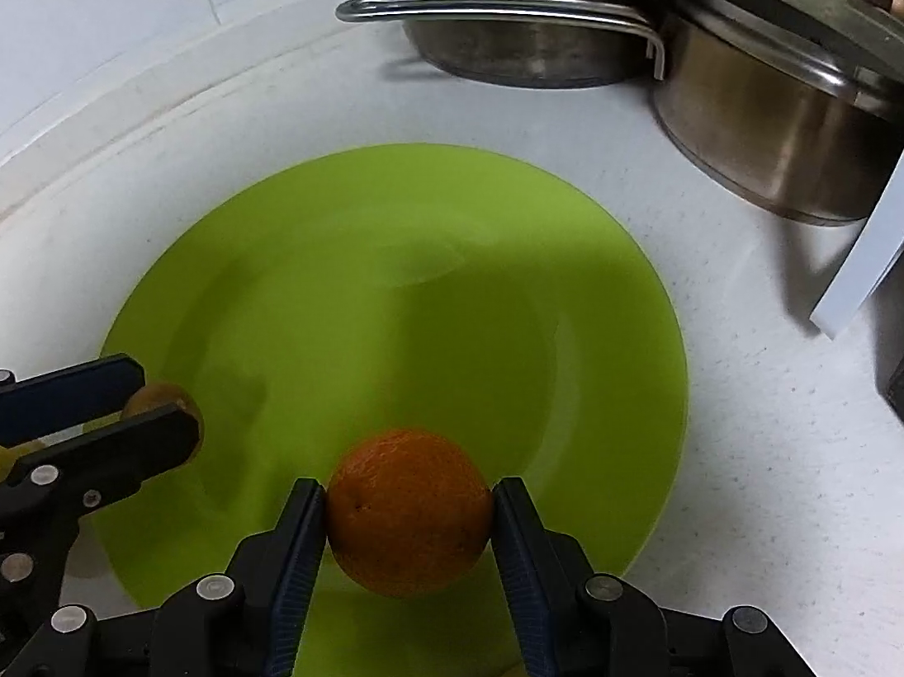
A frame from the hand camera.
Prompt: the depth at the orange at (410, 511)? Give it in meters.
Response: The range from the camera to the orange at (410, 511) is 0.101 meters.

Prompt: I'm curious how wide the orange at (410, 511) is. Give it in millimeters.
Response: Side to side, the width of the orange at (410, 511) is about 36 millimeters.

